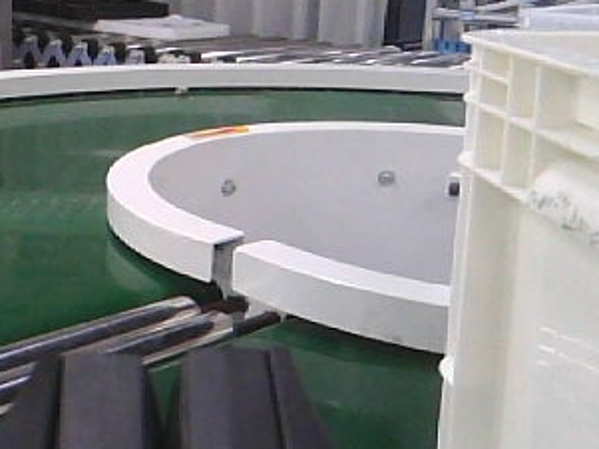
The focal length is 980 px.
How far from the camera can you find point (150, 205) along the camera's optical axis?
2.669 ft

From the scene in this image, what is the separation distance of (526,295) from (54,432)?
0.310m

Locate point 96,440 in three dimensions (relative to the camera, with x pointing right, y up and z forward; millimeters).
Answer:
(-20, -21, 97)

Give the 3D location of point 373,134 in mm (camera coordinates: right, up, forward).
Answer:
(83, 103, 1134)

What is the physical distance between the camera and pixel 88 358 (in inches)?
4.41

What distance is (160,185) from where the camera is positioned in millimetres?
935

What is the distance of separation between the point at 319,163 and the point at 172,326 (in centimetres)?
50.0

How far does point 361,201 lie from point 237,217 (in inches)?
6.24

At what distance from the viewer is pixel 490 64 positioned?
41.4 cm

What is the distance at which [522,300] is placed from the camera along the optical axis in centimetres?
39.2

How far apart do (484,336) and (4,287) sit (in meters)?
0.415

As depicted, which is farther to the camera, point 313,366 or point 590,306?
point 313,366

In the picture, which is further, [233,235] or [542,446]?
[233,235]

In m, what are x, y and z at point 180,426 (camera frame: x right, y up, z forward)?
(-0.012, -0.020, 0.100)

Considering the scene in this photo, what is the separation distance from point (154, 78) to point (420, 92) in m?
0.466

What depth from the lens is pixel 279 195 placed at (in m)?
1.103

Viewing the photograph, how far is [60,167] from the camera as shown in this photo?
1052 millimetres

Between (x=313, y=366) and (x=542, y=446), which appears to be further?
(x=313, y=366)

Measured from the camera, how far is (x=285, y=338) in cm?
66.0

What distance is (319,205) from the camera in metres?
1.124

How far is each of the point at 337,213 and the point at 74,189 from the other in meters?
0.315
